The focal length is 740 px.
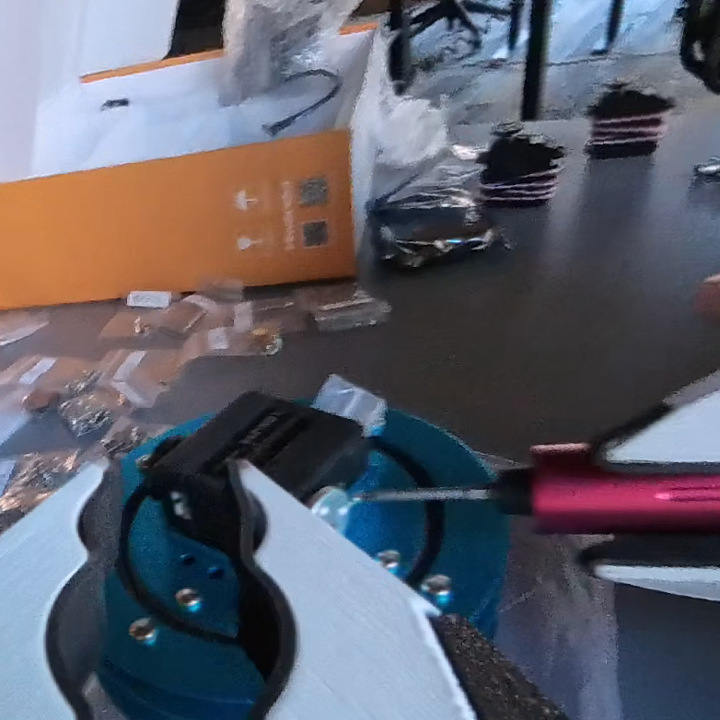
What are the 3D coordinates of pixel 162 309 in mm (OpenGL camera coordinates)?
(-132, 32, -489)

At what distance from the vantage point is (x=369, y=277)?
1.662 ft

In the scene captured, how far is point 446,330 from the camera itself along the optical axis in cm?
43.9

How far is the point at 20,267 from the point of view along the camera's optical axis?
50.5 cm

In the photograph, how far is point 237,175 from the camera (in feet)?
1.560

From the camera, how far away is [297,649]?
0.084 m

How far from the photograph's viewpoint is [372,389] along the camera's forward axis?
15.47 inches

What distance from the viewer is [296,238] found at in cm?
49.3

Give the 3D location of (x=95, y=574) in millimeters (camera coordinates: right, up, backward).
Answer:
(-36, -29, -94)

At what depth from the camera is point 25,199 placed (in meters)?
0.481

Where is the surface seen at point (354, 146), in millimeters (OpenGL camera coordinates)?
(-11, 118, -486)

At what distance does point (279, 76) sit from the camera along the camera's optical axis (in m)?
0.655
